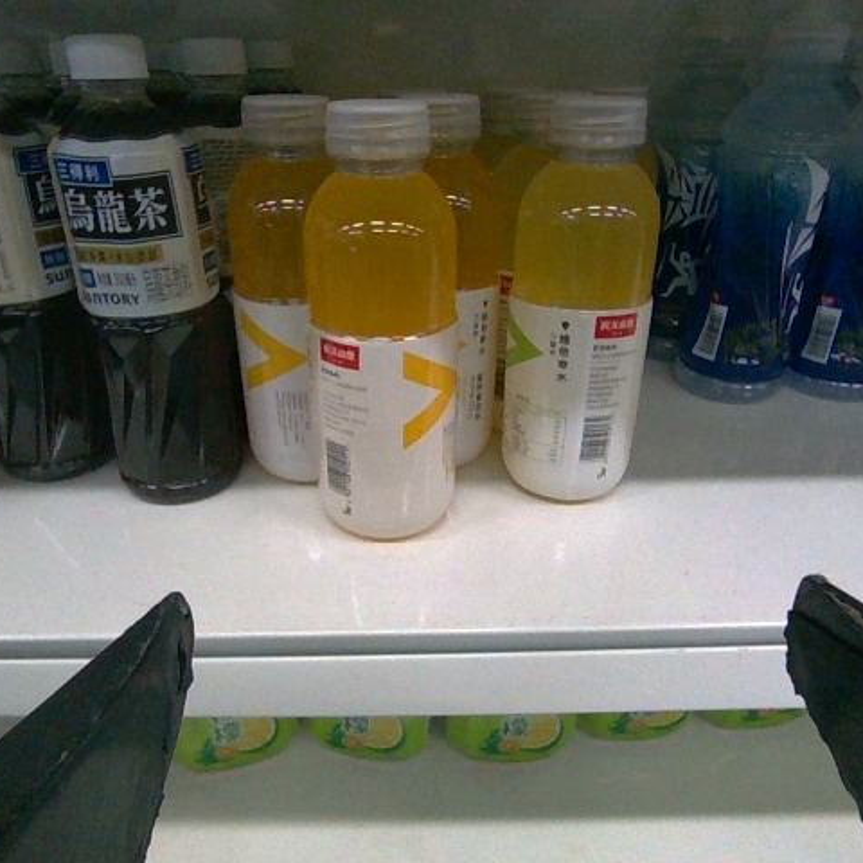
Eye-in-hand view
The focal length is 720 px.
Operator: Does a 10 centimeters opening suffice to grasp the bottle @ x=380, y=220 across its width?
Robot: yes
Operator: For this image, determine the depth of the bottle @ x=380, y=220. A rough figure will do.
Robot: 11 inches
